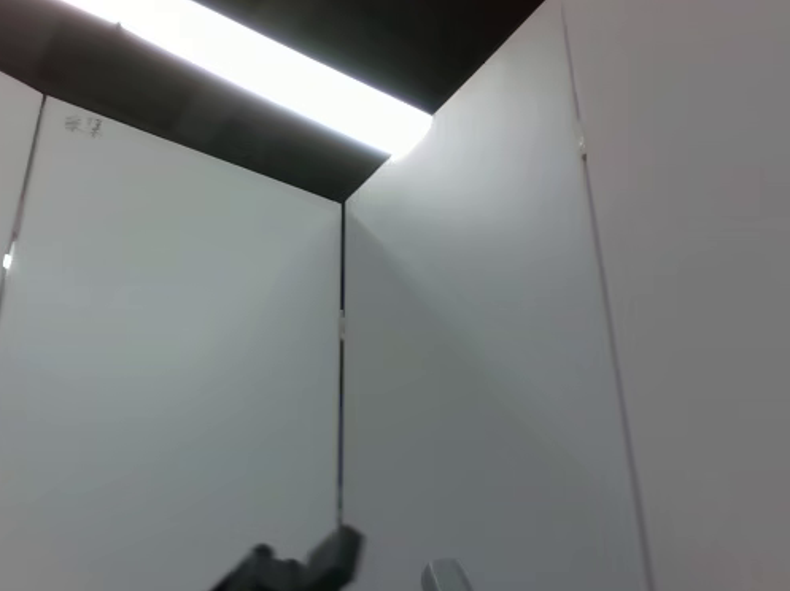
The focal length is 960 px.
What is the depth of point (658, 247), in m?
0.757
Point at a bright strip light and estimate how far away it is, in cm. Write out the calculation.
Pixel: (251, 73)
Opposite edges: (194, 66), (219, 15)
Size in pixels = sqrt((219 - 194)**2 + (66 - 15)**2) = 57 px
Real size ~ 16.7 cm
Distance = focal length * real size / size in pixels = 960 * 16.7 / 57 = 281.3 cm
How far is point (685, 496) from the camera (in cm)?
66.3
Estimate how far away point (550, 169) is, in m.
0.917
